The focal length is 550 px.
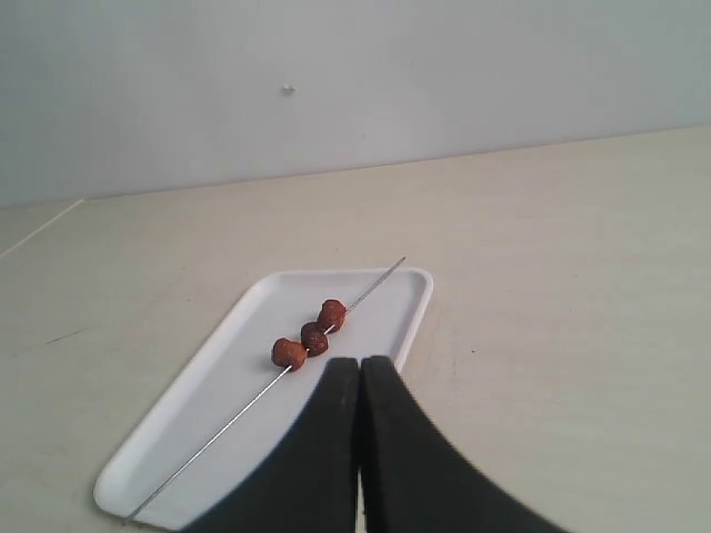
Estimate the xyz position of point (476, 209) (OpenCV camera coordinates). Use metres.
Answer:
(0.129, -0.037, 0.577)

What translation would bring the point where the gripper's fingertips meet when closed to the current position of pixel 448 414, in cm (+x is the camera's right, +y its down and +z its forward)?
(6.0, 7.7, 23.9)

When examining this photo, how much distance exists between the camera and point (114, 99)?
2.854 ft

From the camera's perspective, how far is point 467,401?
14.33 inches

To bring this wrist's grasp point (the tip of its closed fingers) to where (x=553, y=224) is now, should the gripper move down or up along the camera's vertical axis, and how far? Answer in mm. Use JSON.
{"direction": "up", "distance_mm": 52}

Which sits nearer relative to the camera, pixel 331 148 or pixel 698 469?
pixel 698 469

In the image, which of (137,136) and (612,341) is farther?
(137,136)

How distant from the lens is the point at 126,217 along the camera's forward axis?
869 mm

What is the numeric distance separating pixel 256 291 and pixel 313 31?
336 millimetres

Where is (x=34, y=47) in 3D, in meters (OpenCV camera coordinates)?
(-0.496, -0.308, 0.861)

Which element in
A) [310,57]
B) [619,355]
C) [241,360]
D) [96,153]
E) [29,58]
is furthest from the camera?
[96,153]

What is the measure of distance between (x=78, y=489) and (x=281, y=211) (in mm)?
400

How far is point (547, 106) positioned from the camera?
62.7 centimetres

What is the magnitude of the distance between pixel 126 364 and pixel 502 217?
1.282 ft

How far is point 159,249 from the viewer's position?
728 mm

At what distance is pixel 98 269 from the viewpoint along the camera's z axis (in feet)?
2.389

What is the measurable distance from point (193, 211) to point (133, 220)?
0.365ft

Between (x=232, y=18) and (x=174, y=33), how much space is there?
0.100m

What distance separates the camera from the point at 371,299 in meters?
0.488

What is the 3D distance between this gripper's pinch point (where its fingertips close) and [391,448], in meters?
0.040

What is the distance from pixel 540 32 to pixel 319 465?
23.64 inches

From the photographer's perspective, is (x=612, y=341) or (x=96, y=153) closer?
(x=612, y=341)

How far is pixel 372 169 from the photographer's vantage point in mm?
753

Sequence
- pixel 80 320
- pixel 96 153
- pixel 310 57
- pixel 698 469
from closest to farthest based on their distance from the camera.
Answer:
1. pixel 698 469
2. pixel 80 320
3. pixel 310 57
4. pixel 96 153

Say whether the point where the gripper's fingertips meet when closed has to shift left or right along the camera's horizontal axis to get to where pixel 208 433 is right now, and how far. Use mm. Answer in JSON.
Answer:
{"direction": "left", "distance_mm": 109}

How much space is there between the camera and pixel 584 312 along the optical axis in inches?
15.85

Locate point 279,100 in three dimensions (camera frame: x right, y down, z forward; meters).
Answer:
(-0.102, -0.199, 0.755)
